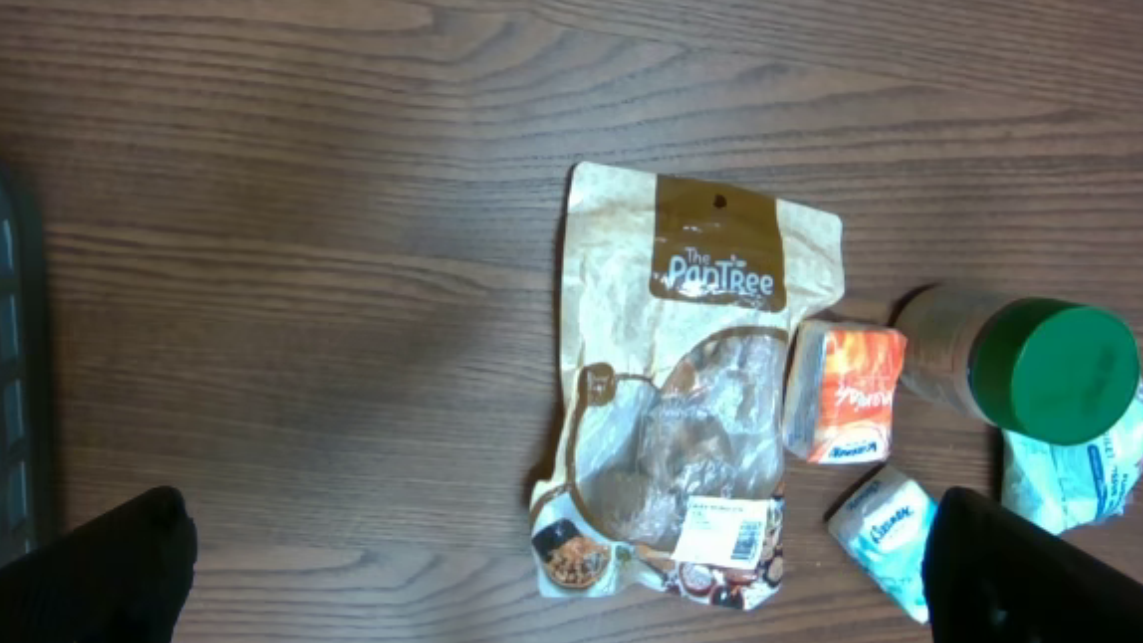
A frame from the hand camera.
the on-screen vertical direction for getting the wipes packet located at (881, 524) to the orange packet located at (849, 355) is up
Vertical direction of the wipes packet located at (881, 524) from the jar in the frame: down
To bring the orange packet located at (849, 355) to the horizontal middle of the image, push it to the left.
